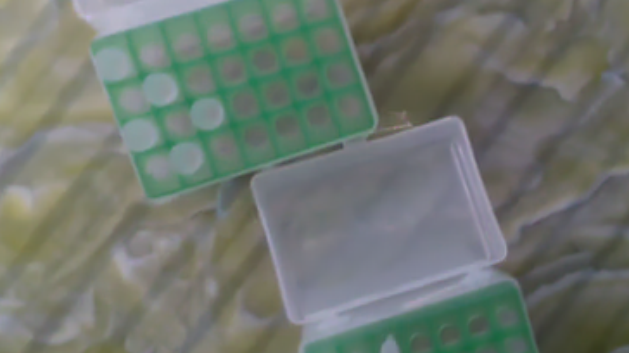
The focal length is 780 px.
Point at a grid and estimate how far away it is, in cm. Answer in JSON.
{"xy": [232, 78], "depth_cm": 38.9}
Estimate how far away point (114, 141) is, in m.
0.52
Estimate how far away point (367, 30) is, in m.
0.53
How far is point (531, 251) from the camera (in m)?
0.56
